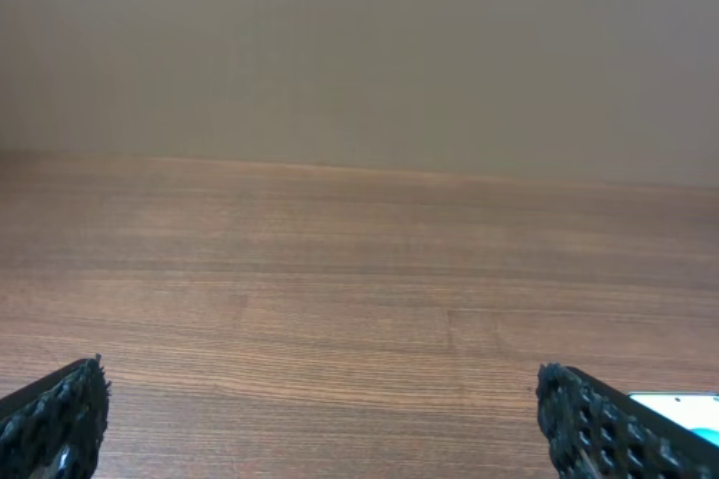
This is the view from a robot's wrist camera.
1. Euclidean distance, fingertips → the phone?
12.7 in
